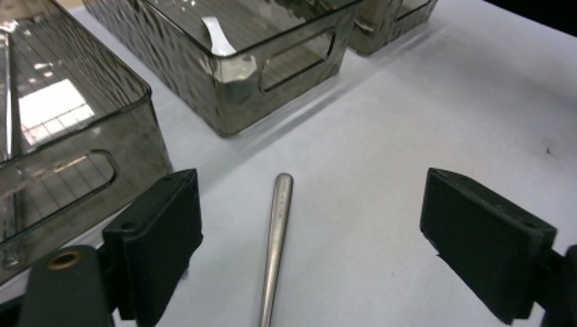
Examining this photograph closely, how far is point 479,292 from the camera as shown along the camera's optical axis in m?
0.07

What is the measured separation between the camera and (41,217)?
18.1cm

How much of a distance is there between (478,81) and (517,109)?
0.05m

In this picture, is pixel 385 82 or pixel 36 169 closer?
pixel 36 169

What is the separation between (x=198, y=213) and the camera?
0.305 ft

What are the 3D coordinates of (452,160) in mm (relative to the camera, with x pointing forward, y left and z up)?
(250, -141, 2)

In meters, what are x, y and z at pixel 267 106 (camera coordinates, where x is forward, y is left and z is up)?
(0.243, 0.016, 0.046)

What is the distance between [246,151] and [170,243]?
159 millimetres

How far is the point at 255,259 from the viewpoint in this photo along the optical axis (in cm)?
18.3

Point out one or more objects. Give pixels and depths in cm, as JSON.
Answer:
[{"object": "slim metal utensil handle", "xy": [276, 239], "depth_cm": 18.9}]

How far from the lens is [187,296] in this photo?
0.545 feet

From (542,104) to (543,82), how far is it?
0.05 m

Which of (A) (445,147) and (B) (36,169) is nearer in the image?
(B) (36,169)

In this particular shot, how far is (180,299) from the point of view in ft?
0.54

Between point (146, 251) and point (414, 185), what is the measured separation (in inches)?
8.31

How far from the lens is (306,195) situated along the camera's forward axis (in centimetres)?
21.4

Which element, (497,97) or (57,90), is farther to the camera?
(497,97)

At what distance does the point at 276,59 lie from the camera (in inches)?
11.89
